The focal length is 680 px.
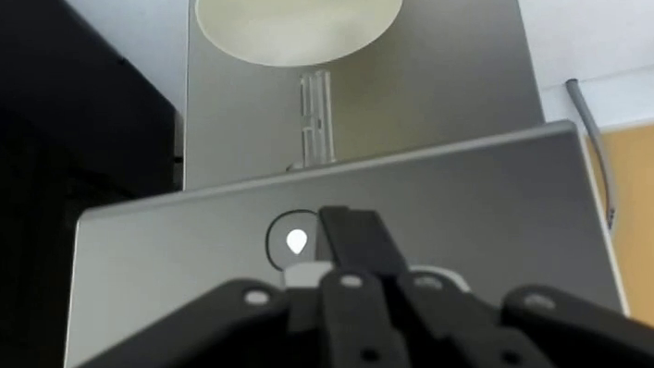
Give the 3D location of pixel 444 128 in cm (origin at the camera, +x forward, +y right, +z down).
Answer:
(32.6, 5.3, -2.6)

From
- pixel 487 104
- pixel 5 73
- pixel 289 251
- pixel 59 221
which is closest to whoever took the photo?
pixel 289 251

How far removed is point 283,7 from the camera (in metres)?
0.325

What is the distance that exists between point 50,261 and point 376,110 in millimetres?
250

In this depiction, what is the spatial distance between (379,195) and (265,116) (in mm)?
144

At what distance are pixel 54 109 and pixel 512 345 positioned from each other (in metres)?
0.435

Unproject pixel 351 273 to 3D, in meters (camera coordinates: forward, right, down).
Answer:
(0.132, 0.004, 0.017)

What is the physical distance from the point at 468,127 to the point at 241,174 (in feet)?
0.368

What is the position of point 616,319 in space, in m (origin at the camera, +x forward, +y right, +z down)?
(0.124, 0.048, 0.023)

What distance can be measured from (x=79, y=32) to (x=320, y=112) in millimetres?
324

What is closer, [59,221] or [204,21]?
[204,21]

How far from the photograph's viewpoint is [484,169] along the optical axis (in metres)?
0.218

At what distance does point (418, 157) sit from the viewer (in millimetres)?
226

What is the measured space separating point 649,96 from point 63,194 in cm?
52.8

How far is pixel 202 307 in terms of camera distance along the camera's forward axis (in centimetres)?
11.5

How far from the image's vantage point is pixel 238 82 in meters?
0.366

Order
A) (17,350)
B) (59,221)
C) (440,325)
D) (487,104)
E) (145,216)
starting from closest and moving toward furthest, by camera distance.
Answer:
1. (440,325)
2. (145,216)
3. (487,104)
4. (17,350)
5. (59,221)

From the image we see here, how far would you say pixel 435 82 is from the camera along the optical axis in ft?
1.097

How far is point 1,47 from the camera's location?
1.388 feet

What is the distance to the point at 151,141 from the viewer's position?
1.993 feet

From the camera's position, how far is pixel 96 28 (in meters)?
0.542

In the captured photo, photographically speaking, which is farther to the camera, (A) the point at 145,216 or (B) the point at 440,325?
(A) the point at 145,216
